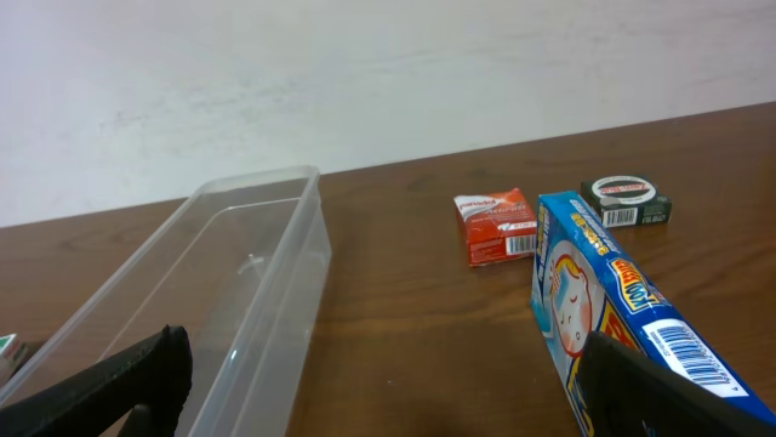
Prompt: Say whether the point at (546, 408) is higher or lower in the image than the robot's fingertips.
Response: lower

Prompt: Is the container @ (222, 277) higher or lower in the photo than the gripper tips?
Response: higher

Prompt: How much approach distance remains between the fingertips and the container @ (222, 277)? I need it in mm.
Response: 267 mm

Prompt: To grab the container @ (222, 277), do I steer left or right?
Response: left

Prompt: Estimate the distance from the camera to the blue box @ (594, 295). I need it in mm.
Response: 202 mm

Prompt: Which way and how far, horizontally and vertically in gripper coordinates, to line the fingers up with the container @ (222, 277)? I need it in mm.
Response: 168 mm left / 152 mm down

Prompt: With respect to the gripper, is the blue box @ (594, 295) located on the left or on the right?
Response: right

